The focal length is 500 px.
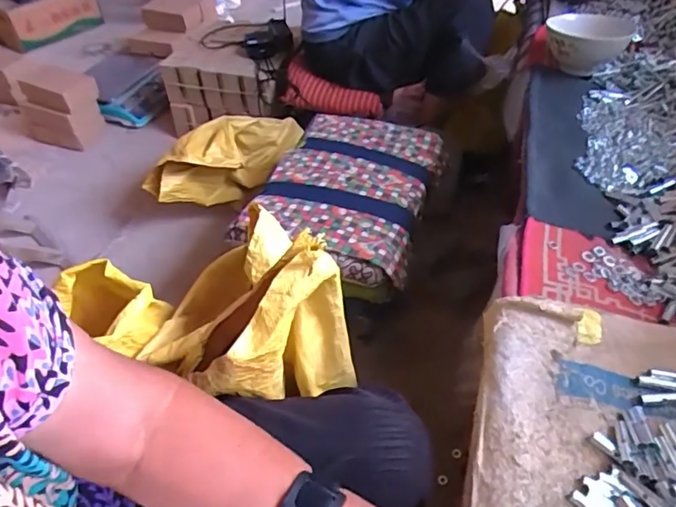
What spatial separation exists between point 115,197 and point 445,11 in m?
1.02

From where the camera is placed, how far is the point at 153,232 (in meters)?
1.40

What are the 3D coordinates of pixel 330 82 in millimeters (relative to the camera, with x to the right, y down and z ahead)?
(-22, -473, 1393)

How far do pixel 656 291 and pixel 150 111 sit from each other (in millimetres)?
1696

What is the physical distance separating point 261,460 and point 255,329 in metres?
0.15

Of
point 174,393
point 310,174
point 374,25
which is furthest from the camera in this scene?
point 374,25

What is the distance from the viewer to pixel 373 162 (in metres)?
1.03

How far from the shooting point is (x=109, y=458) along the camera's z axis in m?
0.32

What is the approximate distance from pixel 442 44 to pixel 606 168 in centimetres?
62.7

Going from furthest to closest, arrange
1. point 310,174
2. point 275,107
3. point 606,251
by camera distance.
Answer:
point 275,107, point 310,174, point 606,251

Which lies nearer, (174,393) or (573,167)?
(174,393)

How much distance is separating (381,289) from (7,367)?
668mm

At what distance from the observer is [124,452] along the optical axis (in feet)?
1.07

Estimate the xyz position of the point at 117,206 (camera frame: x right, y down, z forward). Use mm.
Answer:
(-631, -134, 1441)

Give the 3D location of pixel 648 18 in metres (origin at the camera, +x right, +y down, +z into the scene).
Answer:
(0.674, -0.511, 1.093)

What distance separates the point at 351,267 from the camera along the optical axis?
0.84 metres

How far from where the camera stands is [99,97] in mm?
1676

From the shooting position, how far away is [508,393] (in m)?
0.47

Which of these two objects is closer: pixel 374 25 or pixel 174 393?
pixel 174 393

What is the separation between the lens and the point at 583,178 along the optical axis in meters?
0.72

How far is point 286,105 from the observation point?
145.2cm

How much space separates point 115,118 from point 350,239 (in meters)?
1.29

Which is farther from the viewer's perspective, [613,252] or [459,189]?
[459,189]
